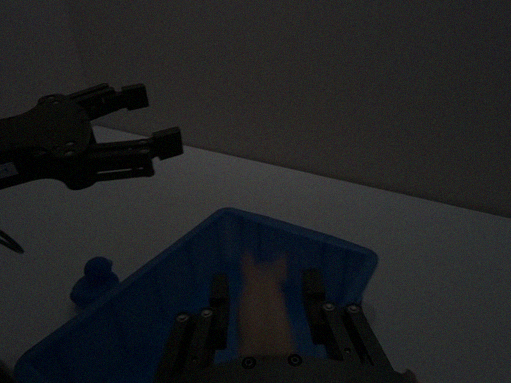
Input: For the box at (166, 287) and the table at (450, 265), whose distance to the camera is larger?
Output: the table
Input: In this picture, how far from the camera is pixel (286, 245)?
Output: approximately 35.8 centimetres
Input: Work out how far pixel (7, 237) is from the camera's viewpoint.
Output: approximately 46.8 centimetres
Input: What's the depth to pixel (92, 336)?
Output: approximately 26.3 centimetres
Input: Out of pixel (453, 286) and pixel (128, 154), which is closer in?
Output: pixel (128, 154)
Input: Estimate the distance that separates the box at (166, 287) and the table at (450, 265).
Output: approximately 31.9 centimetres
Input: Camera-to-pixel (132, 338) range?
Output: approximately 29.8 centimetres
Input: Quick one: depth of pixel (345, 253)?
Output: approximately 32.2 centimetres
